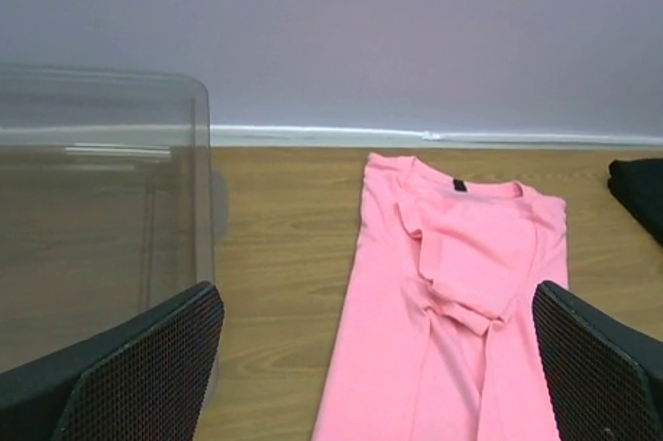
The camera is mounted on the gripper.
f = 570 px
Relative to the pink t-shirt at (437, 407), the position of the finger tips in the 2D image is higher.
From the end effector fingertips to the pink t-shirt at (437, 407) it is 0.388 m.
